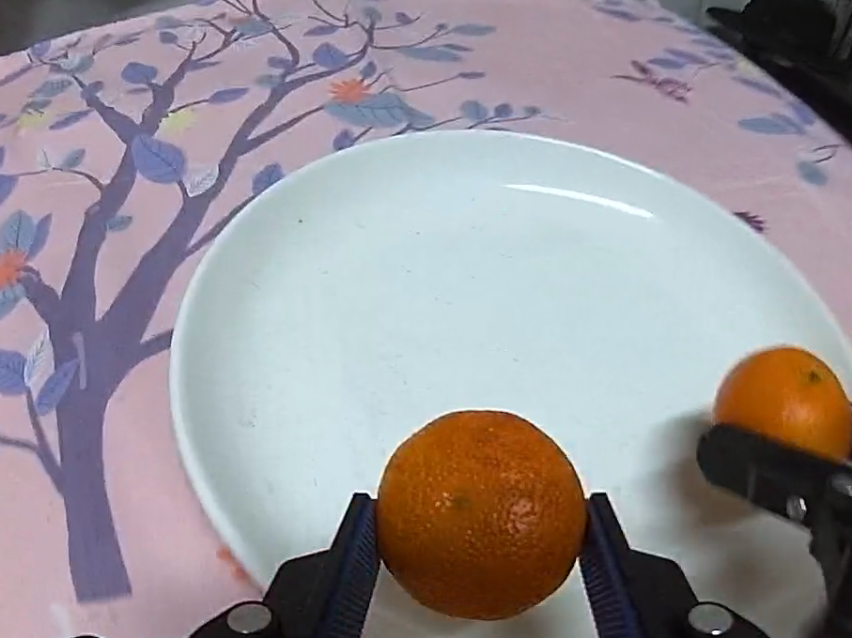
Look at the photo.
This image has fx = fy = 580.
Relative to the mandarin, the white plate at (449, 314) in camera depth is farther.
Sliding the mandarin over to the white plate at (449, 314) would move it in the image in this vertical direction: up.
